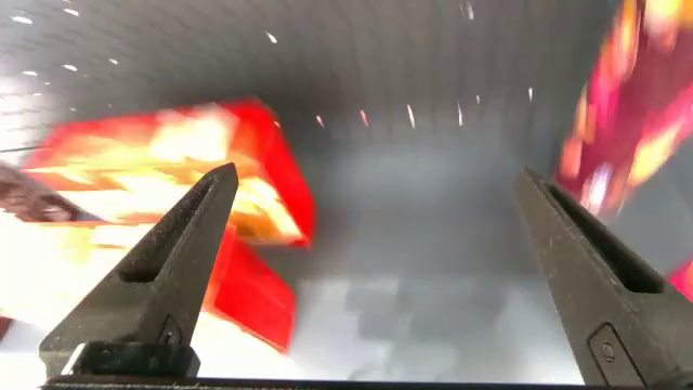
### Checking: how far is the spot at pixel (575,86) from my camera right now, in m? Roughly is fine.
0.32 m

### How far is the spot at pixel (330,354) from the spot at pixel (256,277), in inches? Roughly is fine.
4 in

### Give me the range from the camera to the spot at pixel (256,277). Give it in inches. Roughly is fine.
11 in

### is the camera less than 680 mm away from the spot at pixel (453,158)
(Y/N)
Y

